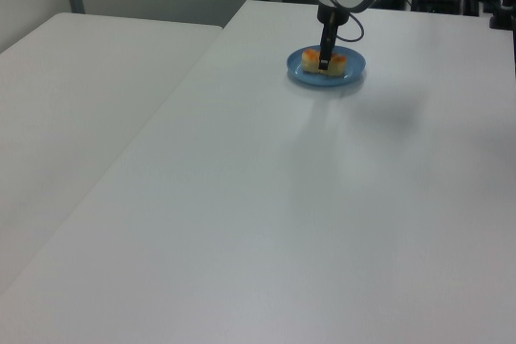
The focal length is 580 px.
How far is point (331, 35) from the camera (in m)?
1.368
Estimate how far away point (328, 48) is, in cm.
137.2
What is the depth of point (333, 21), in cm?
135.1
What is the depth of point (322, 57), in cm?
139.4
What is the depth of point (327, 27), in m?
1.366
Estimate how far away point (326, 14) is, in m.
1.347
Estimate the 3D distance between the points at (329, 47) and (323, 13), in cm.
7.8
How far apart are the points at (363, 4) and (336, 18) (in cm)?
17.9
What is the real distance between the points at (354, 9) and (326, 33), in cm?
19.1
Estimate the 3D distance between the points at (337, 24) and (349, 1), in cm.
18.7
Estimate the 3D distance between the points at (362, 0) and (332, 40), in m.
0.200
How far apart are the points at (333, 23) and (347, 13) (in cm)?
3.8
